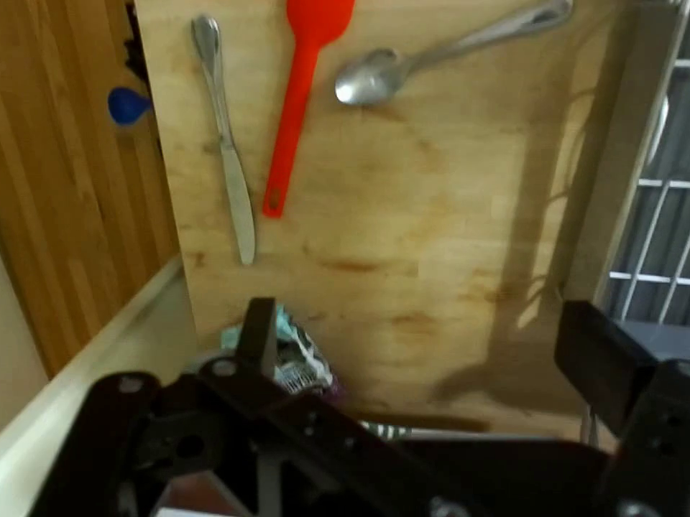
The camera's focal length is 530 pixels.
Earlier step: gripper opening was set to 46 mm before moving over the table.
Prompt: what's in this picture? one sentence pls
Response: A black gripper over a light wooden surface holding a metal knife, a red spatula and a metal spoon, with a crinkly wrapper near the gripper and a wire rack at the right.

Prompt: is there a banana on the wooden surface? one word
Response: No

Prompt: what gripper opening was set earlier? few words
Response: 46 mm

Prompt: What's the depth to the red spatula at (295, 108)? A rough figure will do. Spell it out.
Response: Nineteen inches

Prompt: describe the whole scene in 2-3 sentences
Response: The view looks down at a light wooden surface with a knife, a red spatula and a metal spoon near the top. A black gripper fills the bottom of the frame, next to a shiny, colourful wrapper. There is a wire rack on the right and darker striped wood with a blue object on the left.

